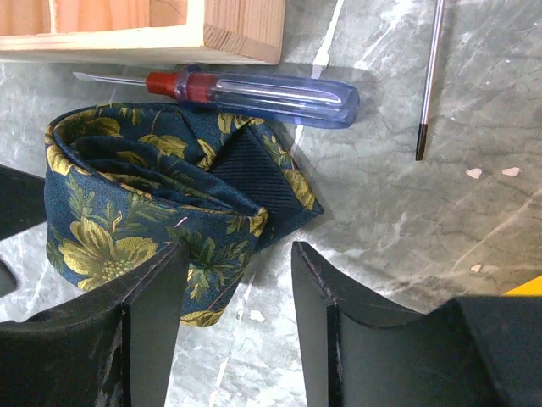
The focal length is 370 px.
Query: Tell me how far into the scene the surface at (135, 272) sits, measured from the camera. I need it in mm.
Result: 103 millimetres
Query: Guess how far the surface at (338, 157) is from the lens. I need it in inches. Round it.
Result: 6 inches
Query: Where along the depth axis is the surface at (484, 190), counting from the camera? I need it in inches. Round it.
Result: 5 inches
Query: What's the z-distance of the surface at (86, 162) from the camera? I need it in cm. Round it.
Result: 14 centimetres
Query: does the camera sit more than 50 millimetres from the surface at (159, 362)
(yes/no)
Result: yes
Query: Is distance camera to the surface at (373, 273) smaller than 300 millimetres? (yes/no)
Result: yes
